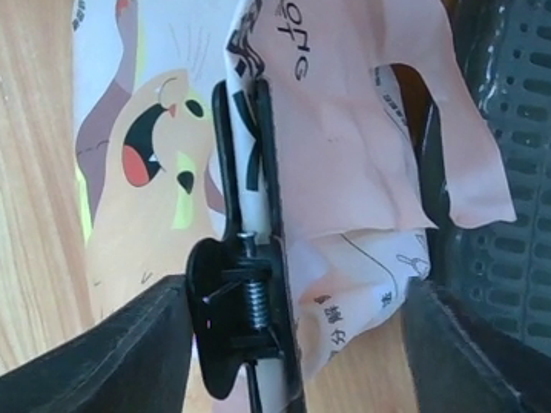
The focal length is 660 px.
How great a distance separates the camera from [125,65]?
23.5cm

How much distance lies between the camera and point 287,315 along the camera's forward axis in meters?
0.149

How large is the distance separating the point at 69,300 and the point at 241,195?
214mm

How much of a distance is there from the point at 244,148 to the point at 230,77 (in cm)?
1.6

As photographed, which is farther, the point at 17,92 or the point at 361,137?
the point at 17,92

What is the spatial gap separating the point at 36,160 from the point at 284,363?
8.90 inches

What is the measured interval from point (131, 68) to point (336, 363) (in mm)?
176

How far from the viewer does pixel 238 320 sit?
5.81 inches

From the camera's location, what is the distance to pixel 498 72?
241 mm

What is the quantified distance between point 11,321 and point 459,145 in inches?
9.54

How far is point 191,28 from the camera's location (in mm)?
210

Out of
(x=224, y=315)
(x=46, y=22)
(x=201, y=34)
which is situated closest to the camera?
(x=224, y=315)

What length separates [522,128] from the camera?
24.3cm

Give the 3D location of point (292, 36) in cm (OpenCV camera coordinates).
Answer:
(0.5, -5.1, 20.0)

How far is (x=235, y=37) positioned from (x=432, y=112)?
119mm

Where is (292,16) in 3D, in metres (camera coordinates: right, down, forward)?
(0.005, -0.057, 0.200)

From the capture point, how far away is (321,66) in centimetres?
20.8

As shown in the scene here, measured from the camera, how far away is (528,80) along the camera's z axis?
24.2 centimetres

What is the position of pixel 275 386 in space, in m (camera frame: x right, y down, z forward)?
(0.000, 0.043, 0.157)

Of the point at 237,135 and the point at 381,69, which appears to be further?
the point at 381,69

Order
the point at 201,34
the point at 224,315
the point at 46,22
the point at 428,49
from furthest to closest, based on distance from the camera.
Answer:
the point at 46,22 > the point at 428,49 > the point at 201,34 > the point at 224,315

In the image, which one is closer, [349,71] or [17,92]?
[349,71]

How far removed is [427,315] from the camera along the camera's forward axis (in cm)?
13.0
